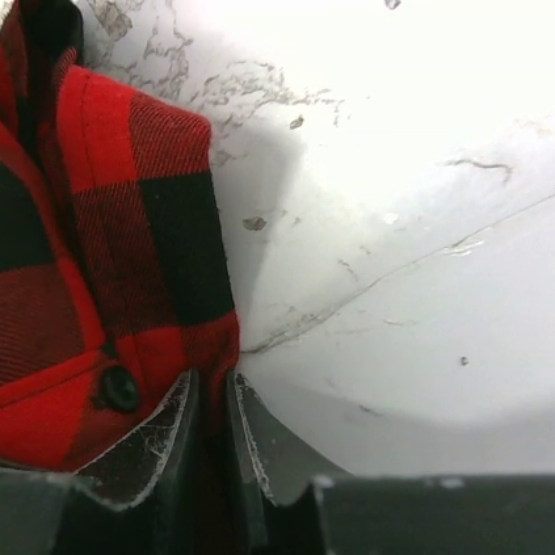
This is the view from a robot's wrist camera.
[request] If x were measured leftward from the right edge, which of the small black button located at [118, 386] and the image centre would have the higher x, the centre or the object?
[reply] the object
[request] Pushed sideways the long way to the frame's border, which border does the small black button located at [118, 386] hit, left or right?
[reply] right
